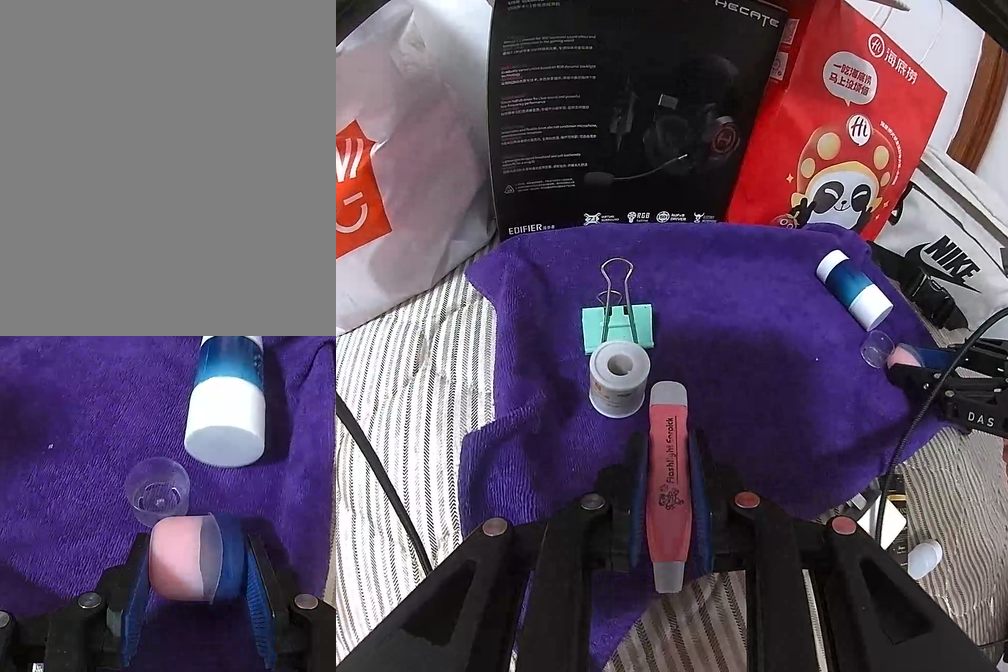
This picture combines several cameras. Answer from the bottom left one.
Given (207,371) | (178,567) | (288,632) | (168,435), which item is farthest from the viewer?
(168,435)

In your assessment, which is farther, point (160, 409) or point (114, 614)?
point (160, 409)

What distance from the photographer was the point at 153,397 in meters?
0.163

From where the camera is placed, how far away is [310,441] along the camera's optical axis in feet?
0.396

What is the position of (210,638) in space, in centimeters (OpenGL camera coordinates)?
(1.6, -5.6, -11.8)

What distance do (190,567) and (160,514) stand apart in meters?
0.037

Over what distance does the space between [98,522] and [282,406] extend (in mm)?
115

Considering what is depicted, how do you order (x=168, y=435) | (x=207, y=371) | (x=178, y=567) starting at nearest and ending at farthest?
(x=178, y=567) < (x=207, y=371) < (x=168, y=435)

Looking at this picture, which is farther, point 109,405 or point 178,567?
point 109,405

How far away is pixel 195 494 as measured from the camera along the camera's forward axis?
141 mm

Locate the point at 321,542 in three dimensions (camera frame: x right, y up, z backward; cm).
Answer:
(5.5, -1.5, -10.0)

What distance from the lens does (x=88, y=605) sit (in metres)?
0.079

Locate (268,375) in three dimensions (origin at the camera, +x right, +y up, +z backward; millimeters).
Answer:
(58, 75, -161)

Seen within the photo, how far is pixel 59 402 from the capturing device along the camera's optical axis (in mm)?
165

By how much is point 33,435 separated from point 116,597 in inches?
4.55

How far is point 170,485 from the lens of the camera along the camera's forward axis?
14.3 cm

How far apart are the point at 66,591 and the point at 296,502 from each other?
0.105 m

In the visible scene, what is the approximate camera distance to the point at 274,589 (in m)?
0.081

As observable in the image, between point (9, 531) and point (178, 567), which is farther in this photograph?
point (9, 531)

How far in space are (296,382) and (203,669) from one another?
0.502ft

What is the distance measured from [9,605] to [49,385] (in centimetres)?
13.0

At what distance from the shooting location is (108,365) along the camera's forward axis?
17.4 cm

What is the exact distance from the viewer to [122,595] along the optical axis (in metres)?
0.083
